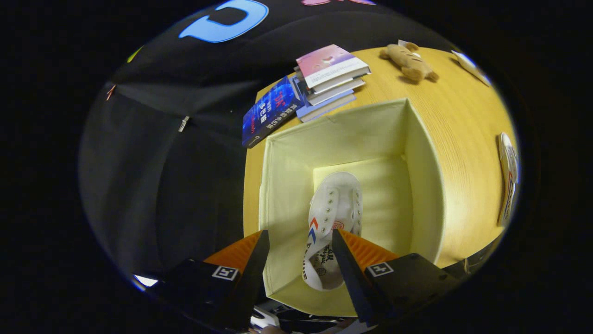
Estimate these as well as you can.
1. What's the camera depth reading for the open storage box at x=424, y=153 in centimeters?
Somewhere near 12.1 cm.
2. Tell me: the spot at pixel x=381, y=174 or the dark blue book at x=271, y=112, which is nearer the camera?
It's the spot at pixel x=381, y=174.
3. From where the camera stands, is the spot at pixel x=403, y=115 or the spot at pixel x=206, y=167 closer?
That would be the spot at pixel x=403, y=115.
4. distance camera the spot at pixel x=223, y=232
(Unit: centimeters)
I'd say 68.4 cm.
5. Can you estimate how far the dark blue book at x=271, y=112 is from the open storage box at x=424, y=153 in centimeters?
Estimated: 39.9 cm.
